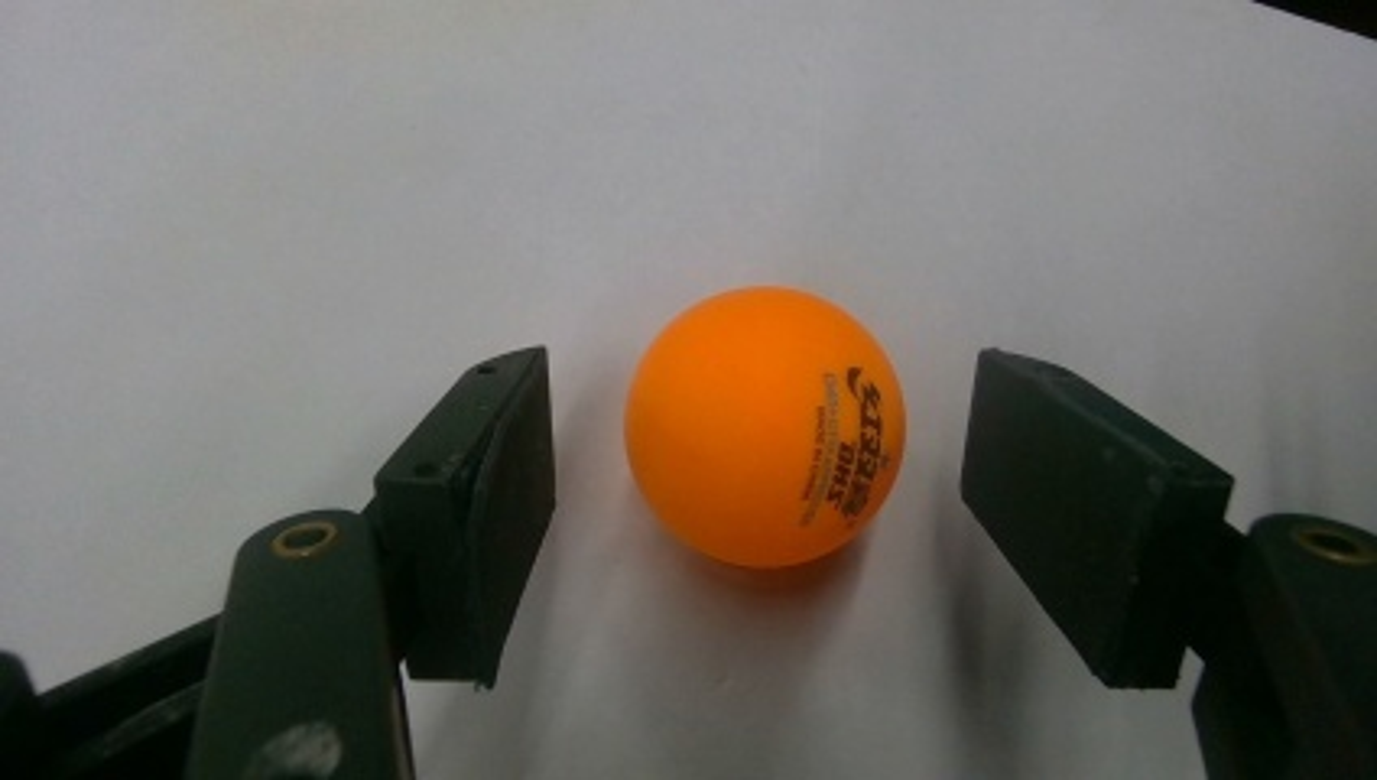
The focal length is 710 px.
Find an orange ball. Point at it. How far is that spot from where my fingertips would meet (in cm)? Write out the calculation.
Where the fingertips would meet: pixel (751, 402), depth ≈ 11.2 cm
Orange ball: pixel (768, 427), depth ≈ 8.5 cm
Forward = object depth - fingertip depth = 8.5 - 11.2 = -2.7 cm
Right of the fingertips ≈ 0.0 cm
Down from the fingertips ≈ 0.2 cm
Distance = √(forward² + right² + down²) = √((-2.7)² + 0.0² + 0.2²) = 2.7 cm
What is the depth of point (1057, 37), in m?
0.187
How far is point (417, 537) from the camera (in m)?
0.066
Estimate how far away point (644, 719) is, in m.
0.101
